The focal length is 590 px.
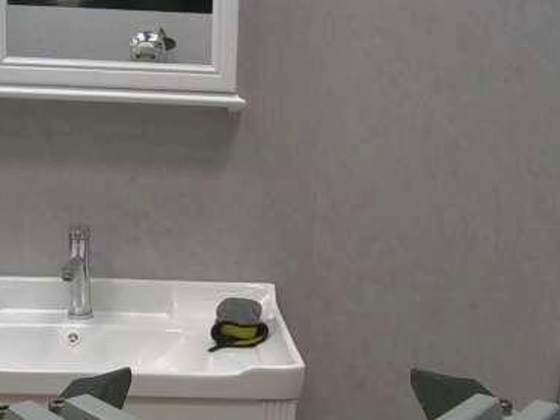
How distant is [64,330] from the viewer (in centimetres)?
108.8

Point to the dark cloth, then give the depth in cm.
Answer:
(239, 316), 109.0 cm

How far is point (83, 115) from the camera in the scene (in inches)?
46.31

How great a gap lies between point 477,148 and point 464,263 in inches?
9.73

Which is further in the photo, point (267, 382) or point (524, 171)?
point (524, 171)

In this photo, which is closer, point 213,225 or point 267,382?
point 267,382

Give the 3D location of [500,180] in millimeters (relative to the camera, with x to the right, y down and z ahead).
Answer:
(468, -61, 1286)

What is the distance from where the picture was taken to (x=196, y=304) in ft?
3.930

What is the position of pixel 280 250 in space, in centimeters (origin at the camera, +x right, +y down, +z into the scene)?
(-0.2, 8.6, 125.4)

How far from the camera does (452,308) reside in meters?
1.304

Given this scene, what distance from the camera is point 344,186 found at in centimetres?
125.6

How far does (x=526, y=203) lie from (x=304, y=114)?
1.695 feet

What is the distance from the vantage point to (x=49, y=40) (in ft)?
3.618

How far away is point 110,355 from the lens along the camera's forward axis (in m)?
1.089

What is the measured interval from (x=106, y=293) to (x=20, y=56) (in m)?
0.490

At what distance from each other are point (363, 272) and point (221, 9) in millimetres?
608

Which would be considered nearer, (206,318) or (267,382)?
(267,382)

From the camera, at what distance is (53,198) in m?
1.183
